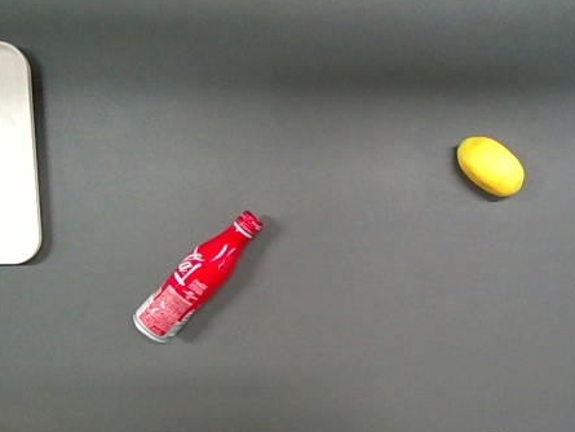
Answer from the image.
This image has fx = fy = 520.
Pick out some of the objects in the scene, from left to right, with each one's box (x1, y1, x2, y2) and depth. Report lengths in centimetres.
1. red bottle: [133, 211, 262, 343], 54.5 cm
2. yellow lemon: [457, 136, 525, 197], 53.8 cm

